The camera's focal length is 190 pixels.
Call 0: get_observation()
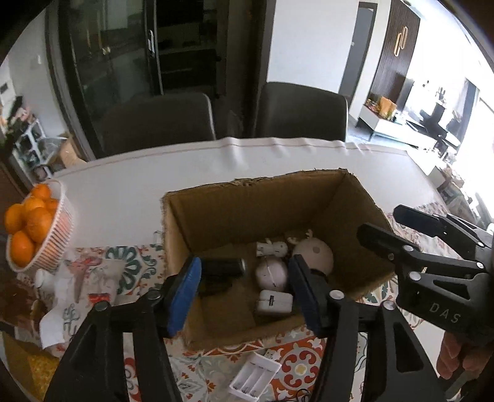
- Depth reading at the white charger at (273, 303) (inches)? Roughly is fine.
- Approx. 9 inches.
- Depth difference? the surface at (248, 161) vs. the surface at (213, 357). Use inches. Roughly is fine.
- Approx. 9 inches.
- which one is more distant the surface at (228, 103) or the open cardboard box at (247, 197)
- The surface at (228, 103).
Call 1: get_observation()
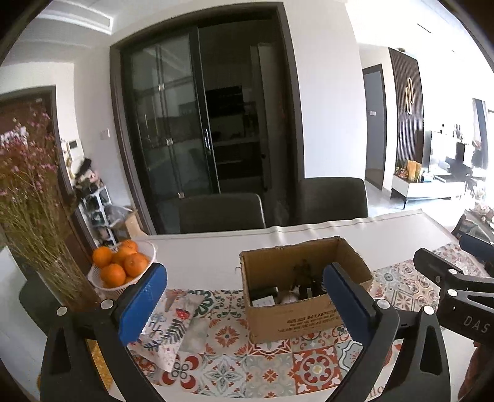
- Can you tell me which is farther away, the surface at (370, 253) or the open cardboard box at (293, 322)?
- The surface at (370, 253).
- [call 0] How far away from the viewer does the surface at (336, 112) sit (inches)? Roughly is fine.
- Approx. 25 inches.
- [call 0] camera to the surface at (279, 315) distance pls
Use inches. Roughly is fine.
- Approx. 9 inches.
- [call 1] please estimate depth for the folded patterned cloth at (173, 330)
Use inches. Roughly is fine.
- Approx. 13 inches.
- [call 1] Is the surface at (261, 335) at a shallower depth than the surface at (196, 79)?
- Yes.
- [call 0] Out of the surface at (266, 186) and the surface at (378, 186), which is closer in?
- The surface at (266, 186).
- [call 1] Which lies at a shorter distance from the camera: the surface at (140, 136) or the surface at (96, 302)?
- The surface at (96, 302).
